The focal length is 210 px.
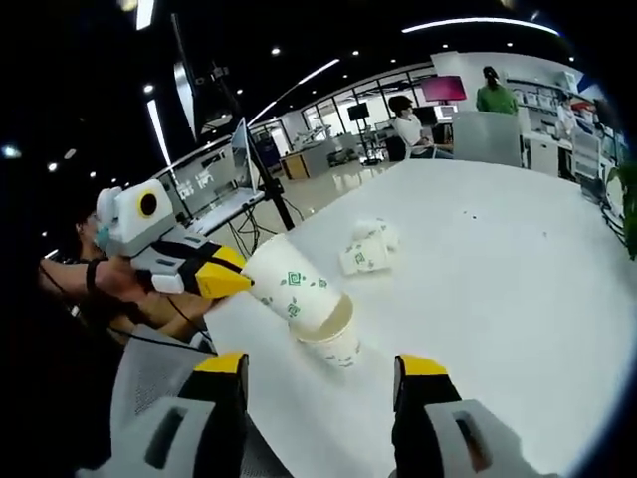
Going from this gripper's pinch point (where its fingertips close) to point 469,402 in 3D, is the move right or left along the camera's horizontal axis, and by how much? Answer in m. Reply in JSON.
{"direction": "right", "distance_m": 0.036}

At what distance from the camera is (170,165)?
4.442 meters

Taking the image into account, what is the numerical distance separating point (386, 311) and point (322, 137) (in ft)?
18.280

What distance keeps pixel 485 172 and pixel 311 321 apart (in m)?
0.880

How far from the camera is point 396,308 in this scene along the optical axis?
300 mm

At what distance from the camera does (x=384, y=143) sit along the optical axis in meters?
3.909

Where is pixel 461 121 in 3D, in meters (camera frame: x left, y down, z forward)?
(-0.829, -0.783, 0.829)

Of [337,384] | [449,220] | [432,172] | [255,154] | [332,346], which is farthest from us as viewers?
[432,172]

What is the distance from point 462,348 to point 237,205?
0.661 meters

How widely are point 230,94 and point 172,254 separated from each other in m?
0.702

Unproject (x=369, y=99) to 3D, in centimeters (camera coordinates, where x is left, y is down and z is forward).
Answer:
(-125.7, -395.8, 410.7)

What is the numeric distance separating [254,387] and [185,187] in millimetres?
6262

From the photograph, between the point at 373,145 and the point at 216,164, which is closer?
the point at 373,145

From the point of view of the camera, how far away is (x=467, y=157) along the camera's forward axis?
89.6 cm

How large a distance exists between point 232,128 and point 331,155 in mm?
3064

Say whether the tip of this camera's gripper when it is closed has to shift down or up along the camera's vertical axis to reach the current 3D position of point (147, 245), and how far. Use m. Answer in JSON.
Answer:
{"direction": "up", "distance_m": 0.066}

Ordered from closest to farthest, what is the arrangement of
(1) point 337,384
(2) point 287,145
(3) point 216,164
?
(1) point 337,384
(3) point 216,164
(2) point 287,145

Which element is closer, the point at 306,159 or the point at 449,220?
the point at 449,220

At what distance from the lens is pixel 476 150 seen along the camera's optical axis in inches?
32.70

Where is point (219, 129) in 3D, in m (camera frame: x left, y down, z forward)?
(2.847, -3.551, 4.649)

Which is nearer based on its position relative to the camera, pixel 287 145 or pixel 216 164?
pixel 216 164

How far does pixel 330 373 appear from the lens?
9.68 inches

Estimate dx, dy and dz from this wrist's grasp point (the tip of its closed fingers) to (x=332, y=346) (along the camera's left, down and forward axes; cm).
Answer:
(-0.2, 4.0, 7.9)

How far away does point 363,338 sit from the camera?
0.278 m

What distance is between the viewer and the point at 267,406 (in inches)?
8.81

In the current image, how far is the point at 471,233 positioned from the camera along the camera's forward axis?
36.8 centimetres

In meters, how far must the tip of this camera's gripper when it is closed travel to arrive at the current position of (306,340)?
0.082
